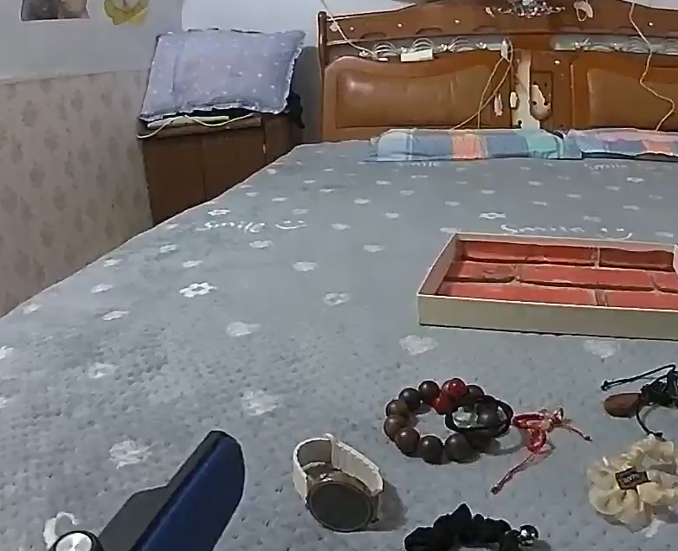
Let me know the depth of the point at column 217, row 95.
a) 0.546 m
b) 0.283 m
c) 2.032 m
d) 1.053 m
c
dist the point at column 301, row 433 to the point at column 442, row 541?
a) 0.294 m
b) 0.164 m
b
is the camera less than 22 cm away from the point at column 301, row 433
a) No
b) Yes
a
